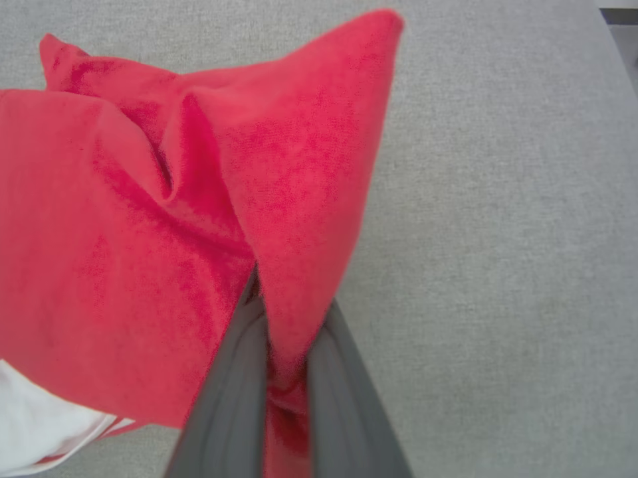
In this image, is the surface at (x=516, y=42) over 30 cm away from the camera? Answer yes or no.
no

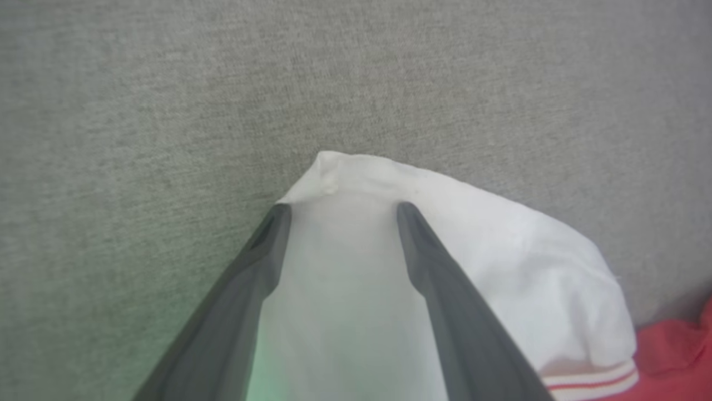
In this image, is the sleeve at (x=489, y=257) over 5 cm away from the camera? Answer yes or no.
yes

